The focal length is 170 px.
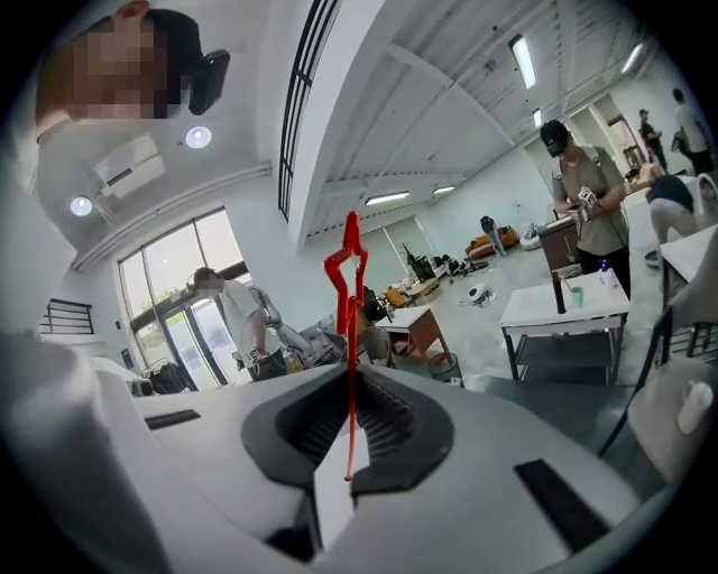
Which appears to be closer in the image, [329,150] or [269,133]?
[329,150]

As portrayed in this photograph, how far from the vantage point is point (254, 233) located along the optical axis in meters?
3.643

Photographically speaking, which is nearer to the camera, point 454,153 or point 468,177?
point 454,153

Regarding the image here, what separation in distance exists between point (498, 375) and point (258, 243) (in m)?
4.760

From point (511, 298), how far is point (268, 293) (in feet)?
13.191

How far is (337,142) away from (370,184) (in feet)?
4.770

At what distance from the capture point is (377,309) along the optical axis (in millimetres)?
4239

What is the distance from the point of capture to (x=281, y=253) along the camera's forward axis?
12.517 feet

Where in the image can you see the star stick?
[348, 264]

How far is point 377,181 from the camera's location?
8.833 feet

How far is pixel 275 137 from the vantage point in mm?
2631

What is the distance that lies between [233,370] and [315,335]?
2.315 meters

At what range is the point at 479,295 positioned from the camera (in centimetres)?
267.0

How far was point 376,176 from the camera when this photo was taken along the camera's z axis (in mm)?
2824

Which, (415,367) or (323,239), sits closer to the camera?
(415,367)

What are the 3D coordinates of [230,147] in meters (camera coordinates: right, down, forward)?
(-2.760, -2.948, 2.580)

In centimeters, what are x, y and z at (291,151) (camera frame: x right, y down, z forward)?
(-104.6, -208.0, 221.0)

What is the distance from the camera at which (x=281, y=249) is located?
12.570 feet
